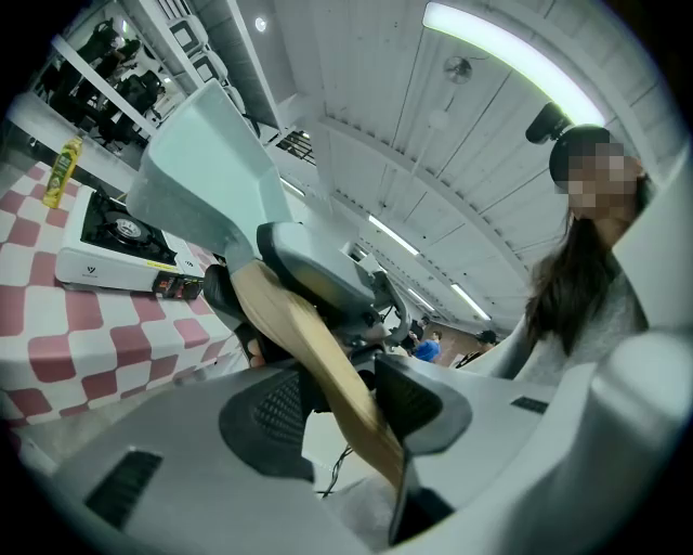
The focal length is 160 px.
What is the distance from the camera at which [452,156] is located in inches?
55.50

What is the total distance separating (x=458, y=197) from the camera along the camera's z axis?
181.5 cm

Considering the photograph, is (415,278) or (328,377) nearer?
(328,377)

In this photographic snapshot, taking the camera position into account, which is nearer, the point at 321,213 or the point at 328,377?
the point at 328,377

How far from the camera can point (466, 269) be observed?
116.47 inches

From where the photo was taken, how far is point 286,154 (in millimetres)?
4346

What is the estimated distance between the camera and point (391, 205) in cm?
308.5

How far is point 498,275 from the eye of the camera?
2313mm

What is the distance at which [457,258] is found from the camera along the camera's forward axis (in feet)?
9.554

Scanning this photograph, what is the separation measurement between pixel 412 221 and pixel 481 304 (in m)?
2.611

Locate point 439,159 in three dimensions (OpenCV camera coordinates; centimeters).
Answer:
(111.6, -142.9, 157.1)

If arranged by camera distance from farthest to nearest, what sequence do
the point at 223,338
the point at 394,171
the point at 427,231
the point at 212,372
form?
the point at 427,231, the point at 394,171, the point at 212,372, the point at 223,338

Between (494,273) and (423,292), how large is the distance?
2725 mm

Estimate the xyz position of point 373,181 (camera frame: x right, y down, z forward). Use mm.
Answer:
(495, -1818, 2804)

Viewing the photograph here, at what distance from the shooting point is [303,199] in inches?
194.51

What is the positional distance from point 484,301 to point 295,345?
4.579m

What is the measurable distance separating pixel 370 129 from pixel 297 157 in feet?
11.669
